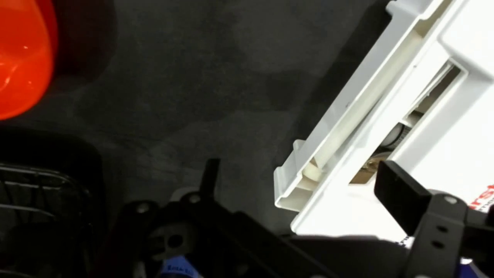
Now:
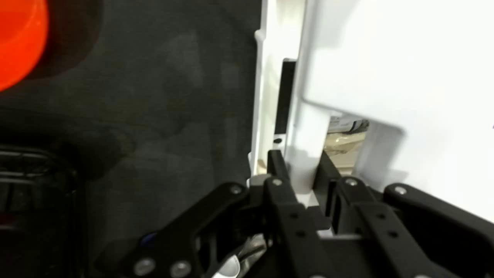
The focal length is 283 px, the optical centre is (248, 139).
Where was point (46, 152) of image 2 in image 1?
[60, 169]
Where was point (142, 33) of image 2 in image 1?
[159, 52]
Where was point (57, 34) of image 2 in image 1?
[72, 51]
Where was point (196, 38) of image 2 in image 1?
[216, 58]
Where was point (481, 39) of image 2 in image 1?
out of view
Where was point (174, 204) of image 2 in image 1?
hidden
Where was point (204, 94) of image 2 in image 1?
[223, 114]
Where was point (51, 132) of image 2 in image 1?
[71, 141]
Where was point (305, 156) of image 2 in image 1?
hidden
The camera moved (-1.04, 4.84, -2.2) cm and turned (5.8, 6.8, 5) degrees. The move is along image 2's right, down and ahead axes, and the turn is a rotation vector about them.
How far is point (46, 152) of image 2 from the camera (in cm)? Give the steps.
In image 1: (60, 169)
Lens distortion: small
Corrected for the turn = (60, 169) rotated by (-5.8, -6.8, -5) degrees = (8, 223)
Parallax in y = 223 - 152 = 71 px
Pixels from centre = 223 - 139 = 84 px
Depth = (focal length * move down - pixels from centre * move ahead) / parallax = (283 * 4.84 - 84 * (-2.2)) / 71 = (1369.72 - (-184.8)) / 71 = 1554.52 / 71 = 21.9 cm
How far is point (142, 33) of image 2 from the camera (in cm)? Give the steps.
In image 1: (159, 52)
Lens distortion: small
Corrected for the turn = (159, 52) rotated by (-5.8, -6.8, -5) degrees = (117, 89)
Parallax in y = 89 - 33 = 56 px
Pixels from centre = 89 - 139 = -50 px
Depth = (focal length * move down - pixels from centre * move ahead) / parallax = (283 * 4.84 - (-50) * (-2.2)) / 56 = (1369.72 - 110) / 56 = 1259.72 / 56 = 22.5 cm
